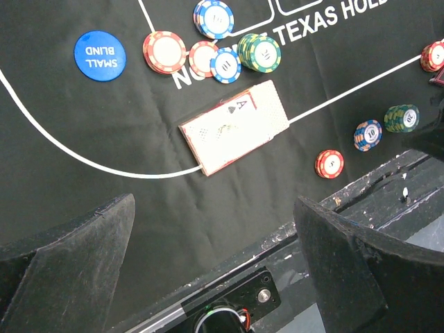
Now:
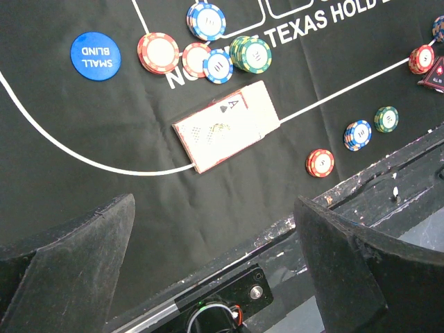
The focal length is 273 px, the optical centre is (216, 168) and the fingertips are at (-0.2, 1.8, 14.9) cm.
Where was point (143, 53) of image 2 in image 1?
[149, 53]
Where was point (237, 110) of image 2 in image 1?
[246, 111]
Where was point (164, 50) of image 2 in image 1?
[171, 49]
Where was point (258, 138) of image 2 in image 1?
[267, 139]
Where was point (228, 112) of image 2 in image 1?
[236, 113]
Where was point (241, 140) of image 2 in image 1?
[250, 141]
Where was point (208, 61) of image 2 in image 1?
[215, 60]
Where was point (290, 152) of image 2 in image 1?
[299, 153]
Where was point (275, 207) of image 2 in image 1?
[284, 210]
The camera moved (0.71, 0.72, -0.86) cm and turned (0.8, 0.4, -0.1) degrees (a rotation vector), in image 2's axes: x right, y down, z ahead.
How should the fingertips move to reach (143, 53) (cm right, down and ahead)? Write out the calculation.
Match in image 1: (149, 53)
Lens distortion: small
With the camera's turn undone = (149, 53) rotated by (-0.8, -0.4, 0.1) degrees = (148, 57)
Disparity in x = 148 - 143 = 5 px, too small to triangulate
Estimated depth ≈ 28.6 cm
Right of the camera ≈ -7.7 cm
Down from the camera ≈ -12.2 cm
Offset = (right, down, depth) - fingertips = (-7.7, -12.2, 28.6) - (-0.2, 1.8, 14.9) = (-7.5, -14.0, 13.7) cm
Between the fingers? no
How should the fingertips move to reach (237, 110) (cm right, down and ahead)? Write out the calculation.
Match in image 1: (246, 111)
Lens distortion: small
With the camera's turn undone = (246, 111) rotated by (-0.8, -0.4, 0.1) degrees = (244, 115)
Disparity in x = 244 - 237 = 7 px, too small to triangulate
Estimated depth ≈ 32.8 cm
Right of the camera = (x - centre x) * depth / focal length = (237 - 216) * 32.8 / 273 = 2.5 cm
Down from the camera = (y - centre y) * depth / focal length = (110 - 168) * 32.8 / 273 = -7.0 cm
Offset = (right, down, depth) - fingertips = (2.5, -7.0, 32.8) - (-0.2, 1.8, 14.9) = (2.7, -8.8, 17.9) cm
Between the fingers? no
